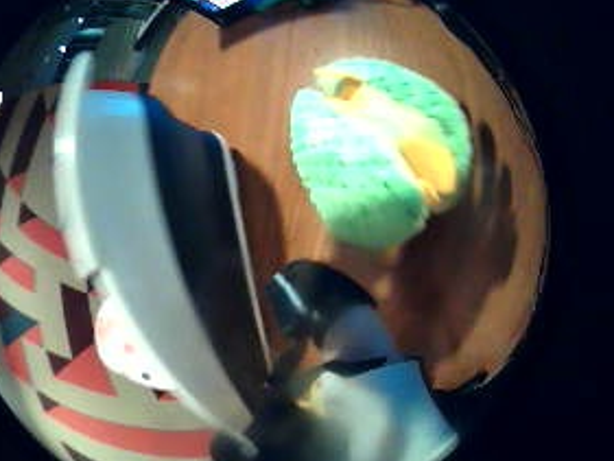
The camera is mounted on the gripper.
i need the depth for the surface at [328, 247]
Approximately 14 centimeters.

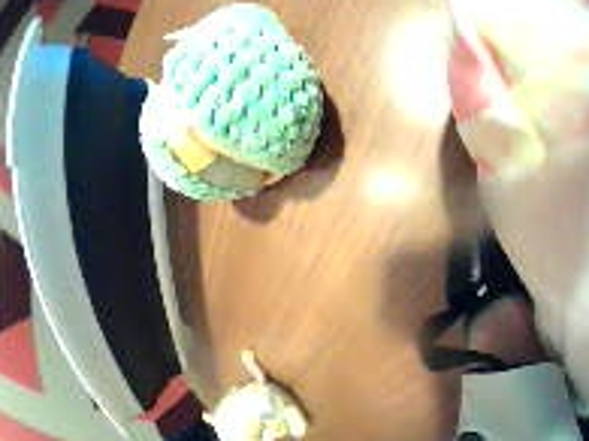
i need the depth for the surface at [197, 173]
Approximately 9 centimeters.

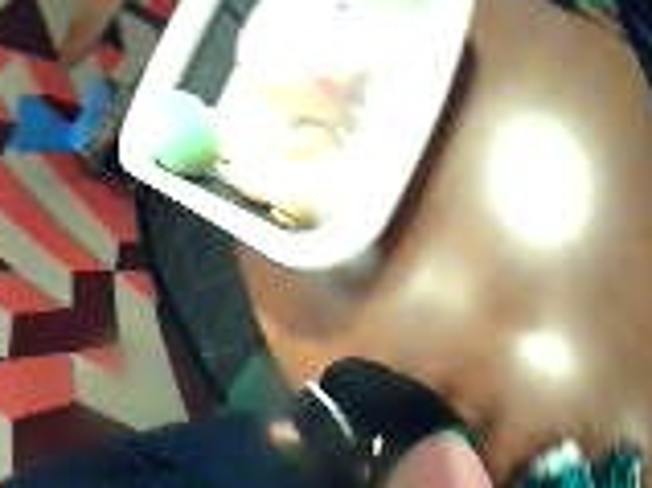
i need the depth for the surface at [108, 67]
Approximately 184 centimeters.

